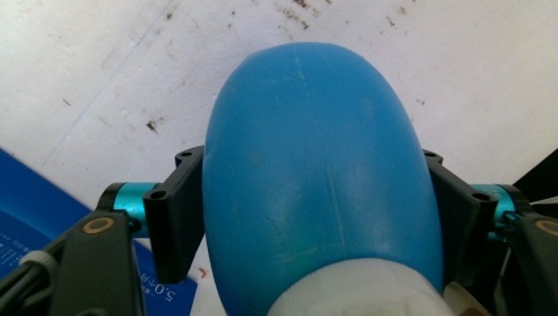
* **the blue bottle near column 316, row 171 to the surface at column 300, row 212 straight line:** 0.4 inches.
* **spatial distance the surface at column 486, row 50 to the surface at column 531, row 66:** 1.6 inches.
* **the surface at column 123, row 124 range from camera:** 8.1 inches.
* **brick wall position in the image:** Not visible.
